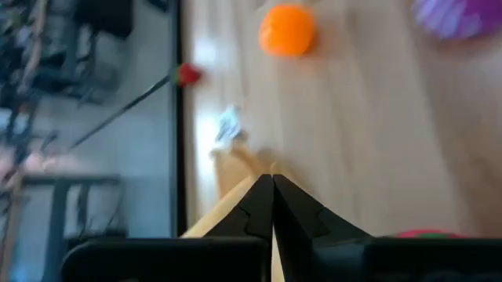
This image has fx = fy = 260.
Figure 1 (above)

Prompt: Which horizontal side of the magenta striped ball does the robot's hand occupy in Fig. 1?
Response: Left.

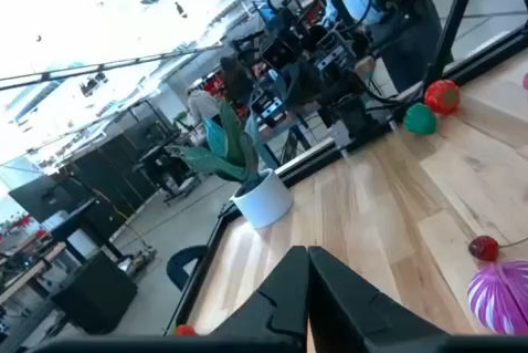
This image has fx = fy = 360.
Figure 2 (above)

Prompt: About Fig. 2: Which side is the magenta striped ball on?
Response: Right.

